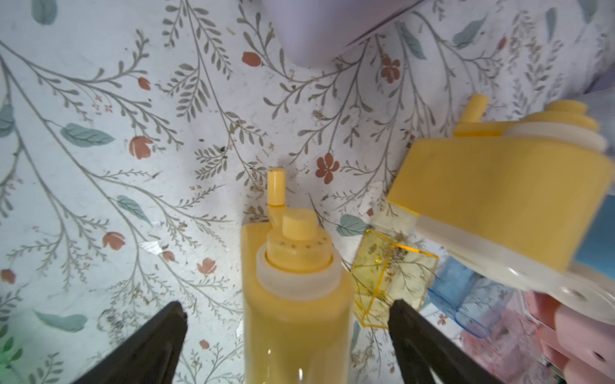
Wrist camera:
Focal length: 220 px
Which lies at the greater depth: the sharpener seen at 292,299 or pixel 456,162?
pixel 456,162
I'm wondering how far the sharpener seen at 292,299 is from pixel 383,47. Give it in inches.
6.1 inches
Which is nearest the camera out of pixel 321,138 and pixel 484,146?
pixel 484,146
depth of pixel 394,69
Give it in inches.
5.8 inches
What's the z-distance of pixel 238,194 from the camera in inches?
5.6 inches
